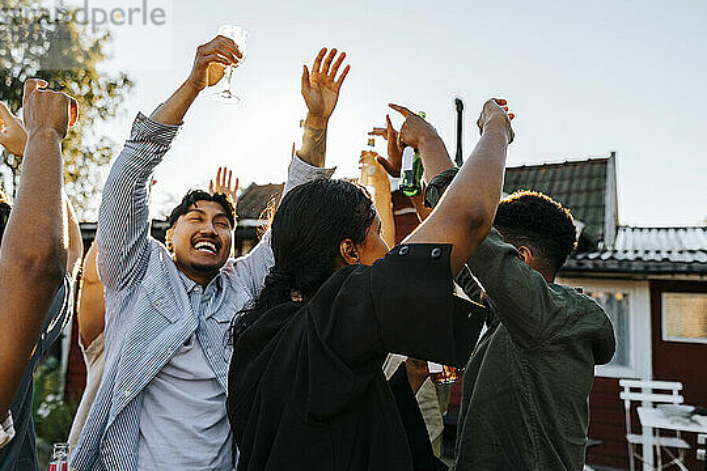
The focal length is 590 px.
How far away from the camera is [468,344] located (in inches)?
46.1

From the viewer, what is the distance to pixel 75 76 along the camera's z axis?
17.1 meters

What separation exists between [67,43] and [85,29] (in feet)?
2.48

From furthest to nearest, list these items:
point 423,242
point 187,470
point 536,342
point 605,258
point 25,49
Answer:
point 25,49 > point 605,258 > point 187,470 > point 536,342 > point 423,242

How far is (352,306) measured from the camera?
3.75 feet

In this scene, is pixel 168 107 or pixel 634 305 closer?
pixel 168 107

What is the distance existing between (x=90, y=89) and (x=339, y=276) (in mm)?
18277

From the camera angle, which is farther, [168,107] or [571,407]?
[168,107]

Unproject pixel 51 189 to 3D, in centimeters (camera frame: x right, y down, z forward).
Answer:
(-63, -10, 125)

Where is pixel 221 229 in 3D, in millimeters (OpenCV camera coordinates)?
(-558, -25, 2520)

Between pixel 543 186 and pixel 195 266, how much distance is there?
10.9 m

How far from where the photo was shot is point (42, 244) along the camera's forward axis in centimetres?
118

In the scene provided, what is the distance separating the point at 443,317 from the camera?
1088 mm

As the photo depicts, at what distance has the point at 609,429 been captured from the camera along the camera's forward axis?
8.96m

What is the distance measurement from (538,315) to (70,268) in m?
1.74

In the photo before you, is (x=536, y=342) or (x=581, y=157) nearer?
(x=536, y=342)

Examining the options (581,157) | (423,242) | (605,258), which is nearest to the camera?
(423,242)

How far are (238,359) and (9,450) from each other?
846mm

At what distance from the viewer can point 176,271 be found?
92.7 inches

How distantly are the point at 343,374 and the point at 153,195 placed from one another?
4.53 feet

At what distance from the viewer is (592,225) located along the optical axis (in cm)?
1016

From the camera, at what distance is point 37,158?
1.27 meters

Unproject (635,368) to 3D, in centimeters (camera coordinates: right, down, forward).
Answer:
(432, 204, 893)
